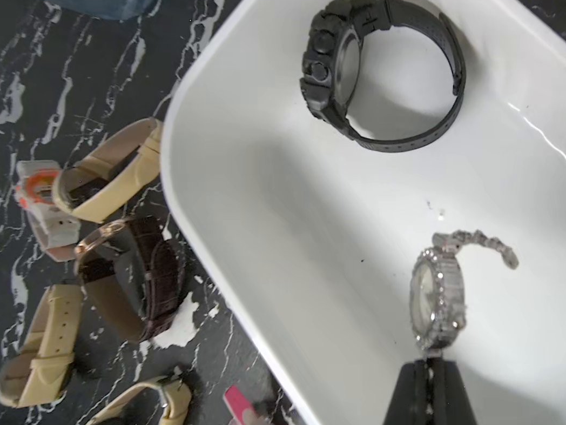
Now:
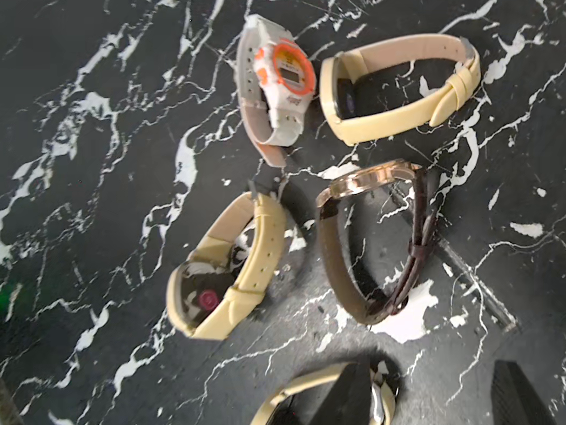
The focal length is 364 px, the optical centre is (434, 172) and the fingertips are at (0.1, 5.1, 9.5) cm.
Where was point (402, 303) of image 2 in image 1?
[158, 317]
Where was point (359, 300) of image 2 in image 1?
[139, 329]
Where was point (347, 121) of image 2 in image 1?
[78, 206]
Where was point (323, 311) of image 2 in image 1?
[131, 350]
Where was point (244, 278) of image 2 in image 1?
[44, 348]
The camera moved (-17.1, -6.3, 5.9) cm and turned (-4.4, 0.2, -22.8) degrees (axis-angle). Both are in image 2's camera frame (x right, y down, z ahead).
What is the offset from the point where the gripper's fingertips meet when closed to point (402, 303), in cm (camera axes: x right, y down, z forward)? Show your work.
Match in image 1: (158, 317)
Lens distortion: small
Without the rotation = (158, 317) rotated by (4.4, -0.2, 22.8) degrees = (131, 171)
Parallax in x = 131 − 402 = -271 px
Pixels from centre = 131 − 434 = -303 px
Depth = (focal length × move right − pixels from centre × move ahead) ÷ parallax = (364 × (-17.1) − (-303) × 5.9) ÷ (-271) = (-6224.4 − (-1787.7)) ÷ (-271) = -4436.7 ÷ (-271) = 16.4 cm
Right of the camera ≈ -1.5 cm
Down from the camera ≈ 5.5 cm
From the fingertips = (right, down, depth) − fingertips = (-1.5, 5.5, 16.4) − (0.1, 5.1, 9.5) = (-1.6, 0.4, 6.9) cm
If I closed now, would that point be between the fingertips? no
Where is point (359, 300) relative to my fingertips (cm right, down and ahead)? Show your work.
Match in image 1: (139, 329)
Lens distortion: small
Without the rotation = (139, 329) rotated by (4.4, -0.2, 22.8) degrees = (110, 175)
Parallax in x = 110 − 359 = -249 px
Pixels from centre = 110 − 434 = -324 px
Depth = (focal length × move right − pixels from centre × move ahead) ÷ parallax = (364 × (-17.1) − (-324) × 5.9) ÷ (-249) = (-6224.4 − (-1911.6)) ÷ (-249) = -4312.8 ÷ (-249) = 17.3 cm
Right of the camera ≈ -3.6 cm
Down from the camera ≈ 5.7 cm
From the fingertips = (right, down, depth) − fingertips = (-3.6, 5.7, 17.3) − (0.1, 5.1, 9.5) = (-3.7, 0.6, 7.8) cm
If I closed now, would that point be between the fingertips? no
